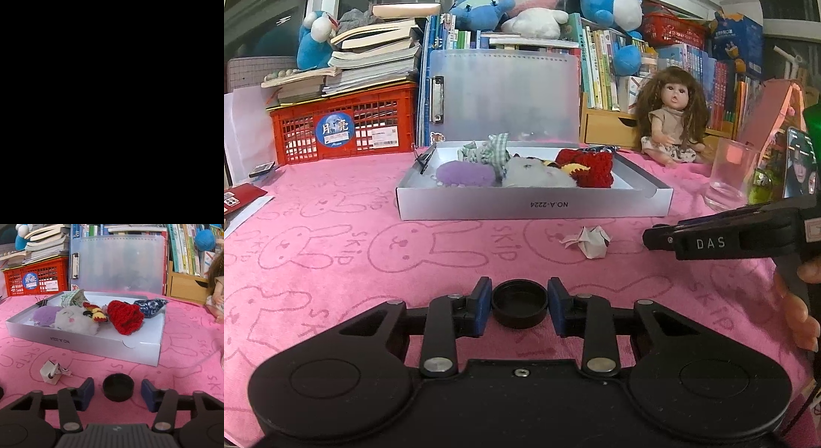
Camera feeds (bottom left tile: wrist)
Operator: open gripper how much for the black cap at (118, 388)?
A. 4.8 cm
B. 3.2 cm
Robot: B
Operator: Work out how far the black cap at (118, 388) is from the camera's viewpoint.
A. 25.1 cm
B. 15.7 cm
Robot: B
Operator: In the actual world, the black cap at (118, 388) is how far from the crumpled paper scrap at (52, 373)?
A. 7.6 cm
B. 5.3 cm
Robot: A
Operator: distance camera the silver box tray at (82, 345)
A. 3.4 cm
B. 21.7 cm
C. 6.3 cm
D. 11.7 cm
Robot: B
